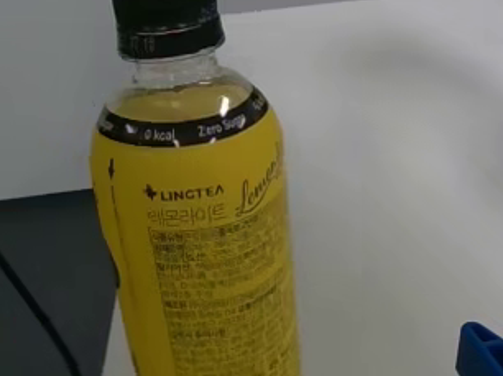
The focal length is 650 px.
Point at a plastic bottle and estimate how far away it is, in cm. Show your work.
Location: (203, 263)
Edges: (110, 249), (288, 234)
Size in pixels = sqrt((288 - 110)^2 + (249 - 234)^2) = 179 px
Physical size ≈ 5.8 cm
Distance from the camera = focal length * physical size / size in pixels = 650 * 5.8 / 179 = 21.1 cm
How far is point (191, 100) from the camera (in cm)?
18.6
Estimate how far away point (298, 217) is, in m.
0.445
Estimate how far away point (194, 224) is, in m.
0.188
